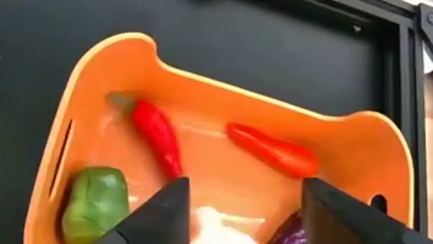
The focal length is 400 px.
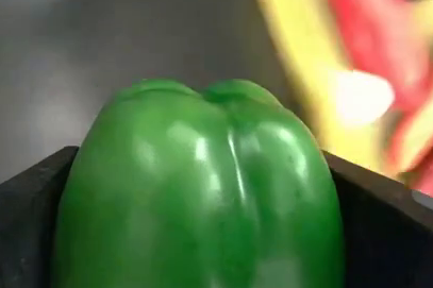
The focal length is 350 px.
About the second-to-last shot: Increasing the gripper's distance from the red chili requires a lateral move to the left.
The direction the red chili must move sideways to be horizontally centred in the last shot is left.
